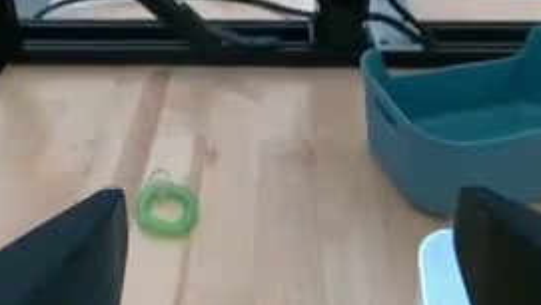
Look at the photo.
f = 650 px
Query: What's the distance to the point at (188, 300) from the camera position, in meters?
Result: around 0.432 metres
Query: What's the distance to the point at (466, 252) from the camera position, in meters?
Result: around 0.106 metres
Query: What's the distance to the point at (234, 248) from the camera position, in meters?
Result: around 0.470 metres
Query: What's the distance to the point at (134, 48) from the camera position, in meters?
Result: around 0.670 metres
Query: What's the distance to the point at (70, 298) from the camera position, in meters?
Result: around 0.078 metres
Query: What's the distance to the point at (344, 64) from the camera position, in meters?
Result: around 0.672 metres
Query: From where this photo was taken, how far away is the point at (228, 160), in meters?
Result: around 0.549 metres
